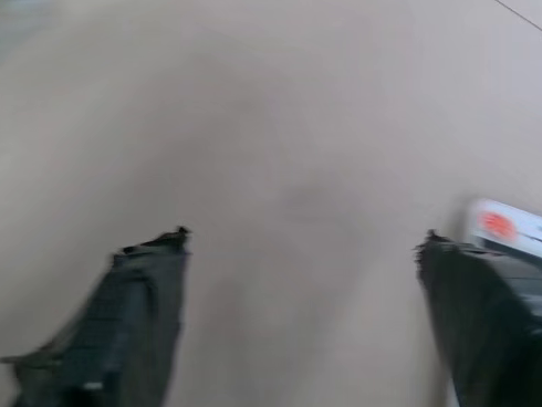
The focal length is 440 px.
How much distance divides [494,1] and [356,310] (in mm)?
191

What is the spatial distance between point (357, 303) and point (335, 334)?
0.011m

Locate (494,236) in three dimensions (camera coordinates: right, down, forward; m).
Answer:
(0.075, 0.011, 0.146)

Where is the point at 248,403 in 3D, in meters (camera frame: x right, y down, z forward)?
(-0.006, 0.049, 0.105)

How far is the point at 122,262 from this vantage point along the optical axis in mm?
76

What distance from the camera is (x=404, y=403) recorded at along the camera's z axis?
0.112 metres

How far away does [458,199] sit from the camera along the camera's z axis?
15.8cm

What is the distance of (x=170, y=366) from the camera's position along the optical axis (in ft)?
0.272

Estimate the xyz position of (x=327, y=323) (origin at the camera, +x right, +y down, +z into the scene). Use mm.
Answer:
(16, 33, 120)

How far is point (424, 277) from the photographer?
99mm

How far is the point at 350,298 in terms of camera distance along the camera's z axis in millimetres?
124

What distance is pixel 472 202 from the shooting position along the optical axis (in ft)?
0.519

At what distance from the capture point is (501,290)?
6.9cm

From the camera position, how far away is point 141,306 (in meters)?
0.066

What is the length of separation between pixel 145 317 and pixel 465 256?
0.191 ft
